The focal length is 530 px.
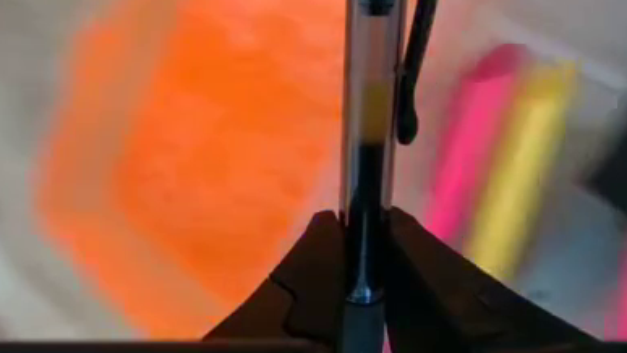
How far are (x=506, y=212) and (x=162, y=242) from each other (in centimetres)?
14.7

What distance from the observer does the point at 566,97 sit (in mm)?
150

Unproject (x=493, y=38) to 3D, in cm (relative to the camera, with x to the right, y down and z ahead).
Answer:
(5.6, -4.4, 16.2)

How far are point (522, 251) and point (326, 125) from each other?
79 millimetres

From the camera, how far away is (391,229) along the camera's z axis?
3.73 inches

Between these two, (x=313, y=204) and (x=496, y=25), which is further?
(x=313, y=204)

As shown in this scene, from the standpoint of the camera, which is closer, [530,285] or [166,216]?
[530,285]

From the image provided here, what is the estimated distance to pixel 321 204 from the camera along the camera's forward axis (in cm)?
19.3

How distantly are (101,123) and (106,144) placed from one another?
0.011 m

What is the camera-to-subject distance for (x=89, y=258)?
0.259 m

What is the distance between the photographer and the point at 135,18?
240 mm

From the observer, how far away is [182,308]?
226mm

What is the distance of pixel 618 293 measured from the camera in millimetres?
146

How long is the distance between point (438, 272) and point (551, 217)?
0.090m

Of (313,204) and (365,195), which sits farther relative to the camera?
(313,204)

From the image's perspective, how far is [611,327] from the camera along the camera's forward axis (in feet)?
0.482

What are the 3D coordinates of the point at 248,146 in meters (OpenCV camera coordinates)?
(-0.026, -0.012, 0.210)
